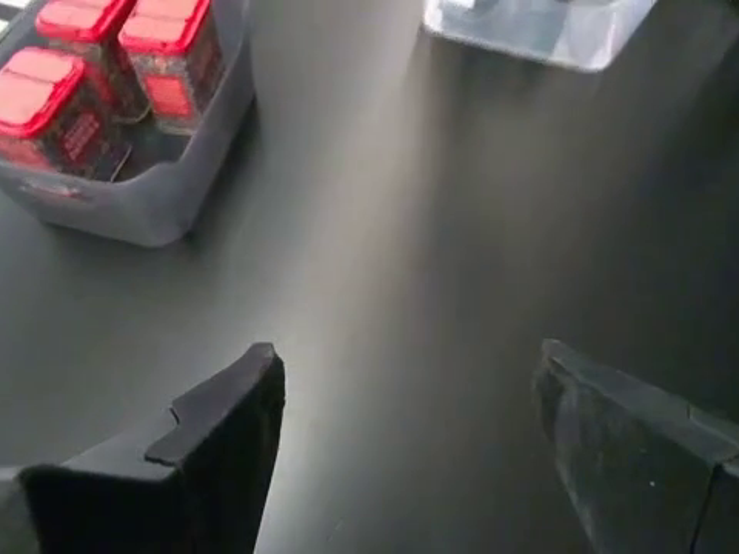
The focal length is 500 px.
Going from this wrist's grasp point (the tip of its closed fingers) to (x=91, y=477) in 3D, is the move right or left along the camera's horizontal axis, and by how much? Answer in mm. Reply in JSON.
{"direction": "left", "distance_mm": 32}

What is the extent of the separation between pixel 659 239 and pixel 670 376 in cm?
10.9

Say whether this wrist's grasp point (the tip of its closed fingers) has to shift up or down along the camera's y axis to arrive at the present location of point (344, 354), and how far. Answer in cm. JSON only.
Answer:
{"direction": "down", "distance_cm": 3.1}

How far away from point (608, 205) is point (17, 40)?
0.46 m

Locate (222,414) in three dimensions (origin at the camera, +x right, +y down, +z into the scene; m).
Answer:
(-0.021, 0.020, 0.071)

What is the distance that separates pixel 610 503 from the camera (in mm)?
79

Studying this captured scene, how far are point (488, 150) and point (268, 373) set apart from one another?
366 millimetres

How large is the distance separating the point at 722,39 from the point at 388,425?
504mm

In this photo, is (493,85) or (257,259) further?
(493,85)

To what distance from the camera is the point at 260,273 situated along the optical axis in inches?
13.90

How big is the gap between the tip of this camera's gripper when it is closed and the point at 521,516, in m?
0.23

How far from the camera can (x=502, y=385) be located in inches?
12.71

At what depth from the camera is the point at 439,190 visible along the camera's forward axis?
0.39 meters

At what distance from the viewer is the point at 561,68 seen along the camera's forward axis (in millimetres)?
465

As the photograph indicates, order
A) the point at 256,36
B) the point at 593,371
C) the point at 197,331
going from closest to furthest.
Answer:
1. the point at 593,371
2. the point at 197,331
3. the point at 256,36

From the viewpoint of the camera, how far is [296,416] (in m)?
0.31

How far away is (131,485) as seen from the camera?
4.8cm

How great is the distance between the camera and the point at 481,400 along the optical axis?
1.041 feet

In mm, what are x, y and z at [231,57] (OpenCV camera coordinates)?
(-108, -172, 388)

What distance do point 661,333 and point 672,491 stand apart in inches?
12.69

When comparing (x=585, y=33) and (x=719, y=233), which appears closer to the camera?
(x=719, y=233)

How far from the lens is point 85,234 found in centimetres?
36.2

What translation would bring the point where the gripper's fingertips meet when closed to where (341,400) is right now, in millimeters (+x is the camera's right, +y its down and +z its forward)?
(-27, 58, 204)

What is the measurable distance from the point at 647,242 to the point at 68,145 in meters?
0.42

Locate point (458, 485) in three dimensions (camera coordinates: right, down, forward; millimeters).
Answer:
(52, 123, 293)

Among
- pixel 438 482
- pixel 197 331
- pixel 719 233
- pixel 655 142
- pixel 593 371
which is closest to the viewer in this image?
pixel 593 371

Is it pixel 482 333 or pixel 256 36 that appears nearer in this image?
pixel 482 333
